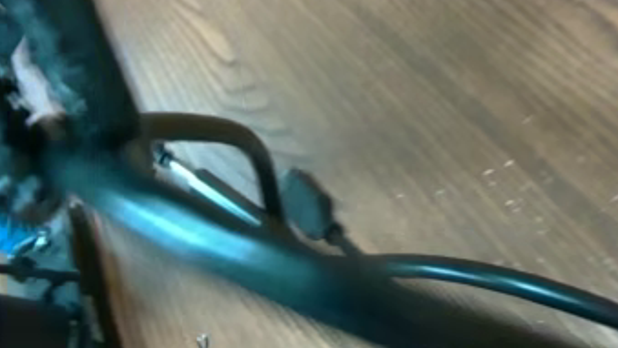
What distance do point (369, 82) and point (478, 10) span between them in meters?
0.076

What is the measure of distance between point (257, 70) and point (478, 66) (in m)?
0.186

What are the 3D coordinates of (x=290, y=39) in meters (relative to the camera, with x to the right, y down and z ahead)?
(-0.012, -0.096, 0.431)

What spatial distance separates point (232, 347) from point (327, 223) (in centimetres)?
9.9

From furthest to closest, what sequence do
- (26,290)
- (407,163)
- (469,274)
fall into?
(26,290) > (407,163) > (469,274)

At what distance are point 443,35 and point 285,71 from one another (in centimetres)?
12.7

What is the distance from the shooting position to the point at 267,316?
352 mm

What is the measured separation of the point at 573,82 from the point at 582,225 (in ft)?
0.228

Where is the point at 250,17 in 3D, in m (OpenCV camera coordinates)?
(-0.045, -0.123, 0.476)

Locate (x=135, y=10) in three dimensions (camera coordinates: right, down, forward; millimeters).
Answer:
(-176, -167, 628)

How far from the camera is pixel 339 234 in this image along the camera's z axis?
0.335 metres

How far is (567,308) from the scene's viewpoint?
9.15 inches

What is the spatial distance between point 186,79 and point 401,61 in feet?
0.741

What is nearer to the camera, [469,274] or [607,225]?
[607,225]

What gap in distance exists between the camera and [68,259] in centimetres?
48.2

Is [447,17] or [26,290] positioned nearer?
[447,17]

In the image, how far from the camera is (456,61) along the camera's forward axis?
0.321 m

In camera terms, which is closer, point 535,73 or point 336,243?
point 535,73

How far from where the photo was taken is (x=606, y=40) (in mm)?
265

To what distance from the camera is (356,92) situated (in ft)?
1.201

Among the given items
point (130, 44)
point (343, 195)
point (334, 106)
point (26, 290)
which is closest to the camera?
point (343, 195)

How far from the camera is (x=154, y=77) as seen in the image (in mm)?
551

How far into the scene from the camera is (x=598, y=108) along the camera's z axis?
0.257 meters
